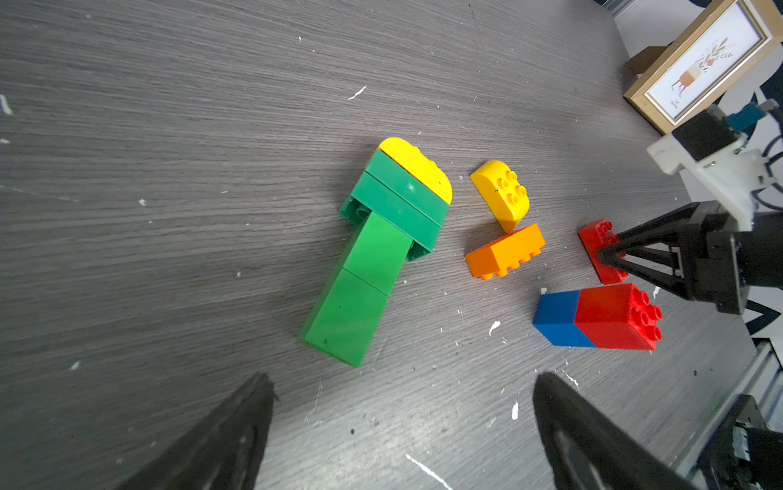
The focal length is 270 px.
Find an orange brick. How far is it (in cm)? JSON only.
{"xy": [498, 257], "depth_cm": 20.3}
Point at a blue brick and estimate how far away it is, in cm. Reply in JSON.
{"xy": [556, 315], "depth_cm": 23.3}
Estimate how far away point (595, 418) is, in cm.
7.4
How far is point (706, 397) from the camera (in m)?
0.351
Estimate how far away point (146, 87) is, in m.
0.157
